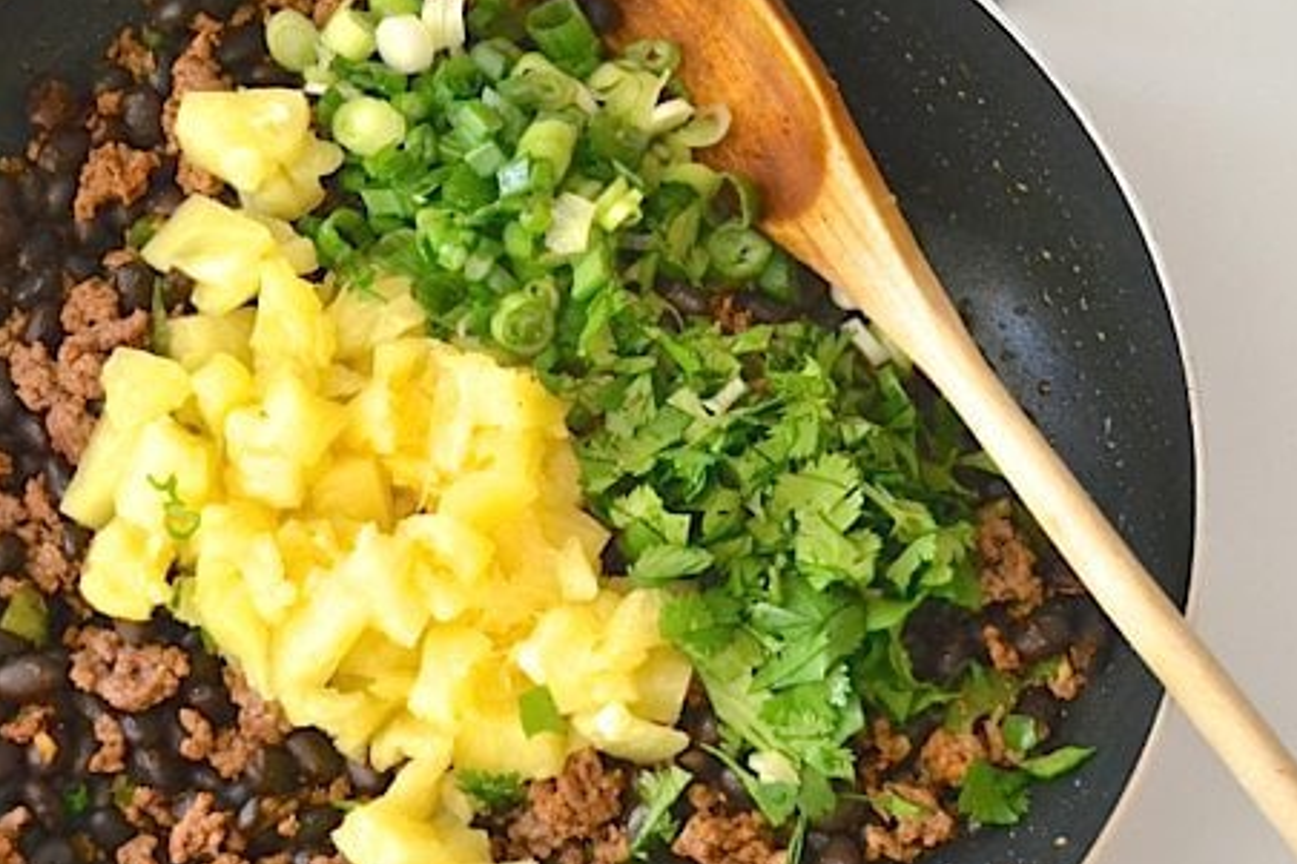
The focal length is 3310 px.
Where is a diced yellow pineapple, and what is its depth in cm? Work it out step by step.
Pixel: (406, 848)
Opposite edges: (334, 836), (489, 862)
Apparent size = sqrt((489 - 334)**2 + (862 - 836)**2) = 157 px
Real size ~ 3.3 cm
Depth = focal length * real size / apparent size = 3310 * 3.3 / 157 = 69.6 cm
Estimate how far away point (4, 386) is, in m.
0.74
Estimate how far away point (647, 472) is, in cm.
71.6
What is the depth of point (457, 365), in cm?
71.3
